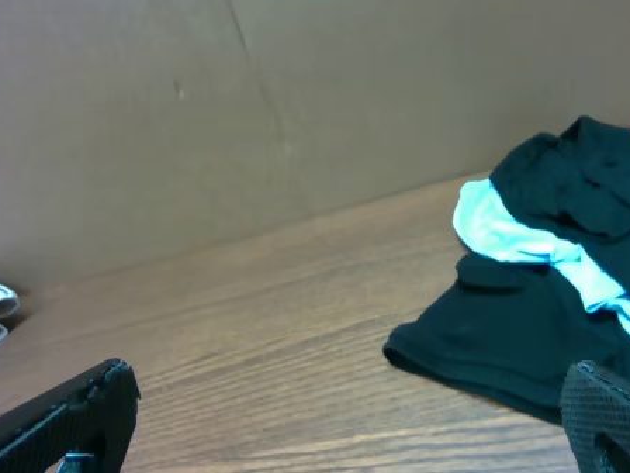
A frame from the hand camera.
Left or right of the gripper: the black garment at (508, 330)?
Right
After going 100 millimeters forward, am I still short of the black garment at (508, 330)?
Yes
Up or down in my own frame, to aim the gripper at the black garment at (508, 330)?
Down
